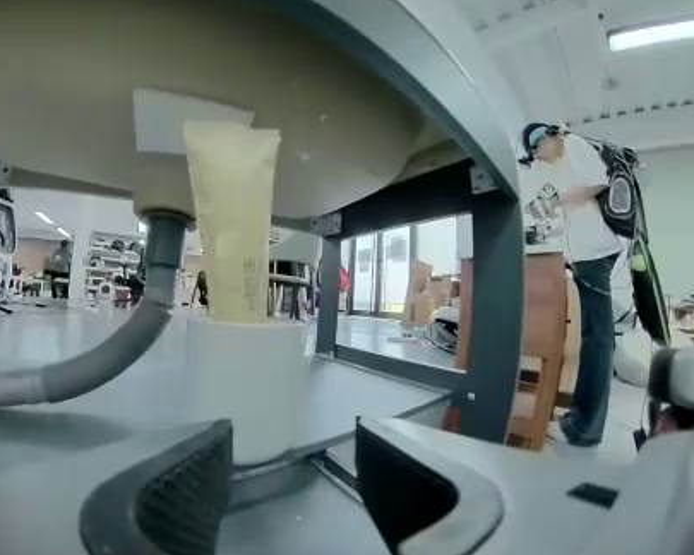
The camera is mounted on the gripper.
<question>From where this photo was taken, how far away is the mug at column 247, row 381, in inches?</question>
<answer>around 5.3 in</answer>
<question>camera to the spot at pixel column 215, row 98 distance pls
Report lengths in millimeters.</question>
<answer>around 147 mm</answer>
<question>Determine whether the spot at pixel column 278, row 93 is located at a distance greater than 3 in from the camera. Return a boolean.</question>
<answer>true</answer>
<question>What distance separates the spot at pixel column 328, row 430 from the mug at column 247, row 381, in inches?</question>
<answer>around 4.3 in</answer>
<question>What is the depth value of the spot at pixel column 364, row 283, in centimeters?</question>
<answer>around 585.6 cm</answer>
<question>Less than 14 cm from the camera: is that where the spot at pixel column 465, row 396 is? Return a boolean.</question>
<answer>false</answer>
